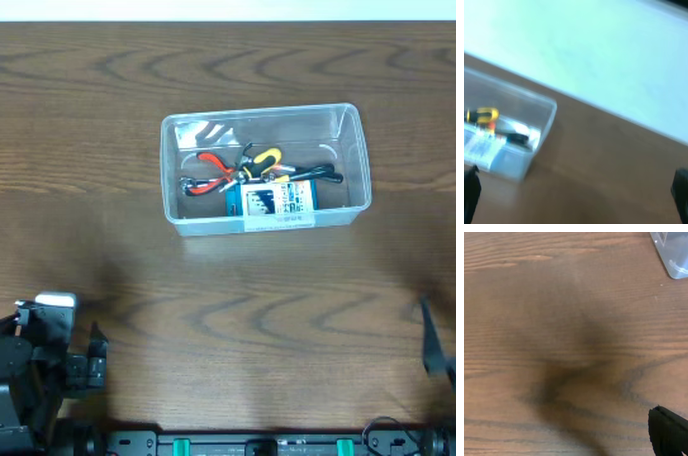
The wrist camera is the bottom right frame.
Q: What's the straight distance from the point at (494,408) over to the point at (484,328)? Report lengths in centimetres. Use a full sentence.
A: Going straight from the point at (494,408) to the point at (484,328) covers 11.9 cm.
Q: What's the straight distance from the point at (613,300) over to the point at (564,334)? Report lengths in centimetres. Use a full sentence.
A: Going straight from the point at (613,300) to the point at (564,334) covers 8.3 cm.
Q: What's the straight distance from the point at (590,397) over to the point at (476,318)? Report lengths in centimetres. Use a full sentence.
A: Going straight from the point at (590,397) to the point at (476,318) covers 20.7 cm.
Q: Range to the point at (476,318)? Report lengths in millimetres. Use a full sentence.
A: The estimated depth of the point at (476,318) from the camera is 297 mm.
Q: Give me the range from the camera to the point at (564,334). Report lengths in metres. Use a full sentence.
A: From the viewpoint of this photo, the point at (564,334) is 0.274 m away.
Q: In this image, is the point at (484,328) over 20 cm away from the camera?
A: Yep.
